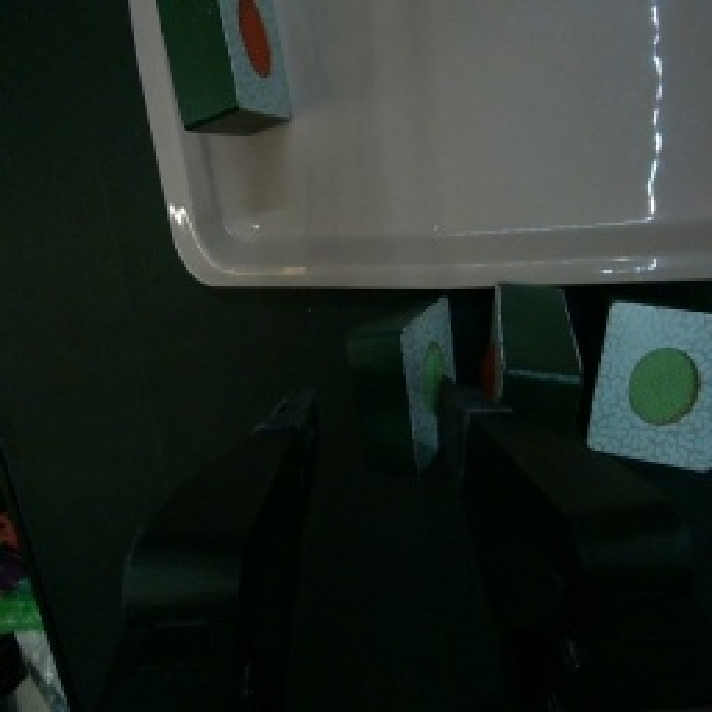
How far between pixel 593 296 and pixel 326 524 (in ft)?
0.432

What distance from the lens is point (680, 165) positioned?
0.134 metres

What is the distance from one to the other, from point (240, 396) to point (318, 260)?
0.065 m

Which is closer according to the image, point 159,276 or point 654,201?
point 654,201

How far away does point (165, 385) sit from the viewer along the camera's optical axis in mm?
207

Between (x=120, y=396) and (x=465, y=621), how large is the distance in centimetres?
18.3

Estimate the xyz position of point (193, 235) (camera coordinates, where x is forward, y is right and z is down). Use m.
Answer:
(0.170, -0.064, -0.035)

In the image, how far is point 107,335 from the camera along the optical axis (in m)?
0.209

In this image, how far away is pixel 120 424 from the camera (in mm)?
219

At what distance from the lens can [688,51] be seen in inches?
5.05

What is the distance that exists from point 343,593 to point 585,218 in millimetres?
159

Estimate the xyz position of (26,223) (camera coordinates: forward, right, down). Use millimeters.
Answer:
(207, -159, -47)

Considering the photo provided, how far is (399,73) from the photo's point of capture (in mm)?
148

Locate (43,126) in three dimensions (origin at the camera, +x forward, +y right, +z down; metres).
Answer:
(0.194, -0.142, -0.077)

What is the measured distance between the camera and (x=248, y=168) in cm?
16.7

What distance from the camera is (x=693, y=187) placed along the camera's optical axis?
0.441ft

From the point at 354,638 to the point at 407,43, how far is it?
0.195 metres

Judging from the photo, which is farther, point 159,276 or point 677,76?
point 159,276

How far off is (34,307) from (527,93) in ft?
0.768

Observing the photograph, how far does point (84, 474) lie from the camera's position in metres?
0.231

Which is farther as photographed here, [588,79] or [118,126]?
[118,126]
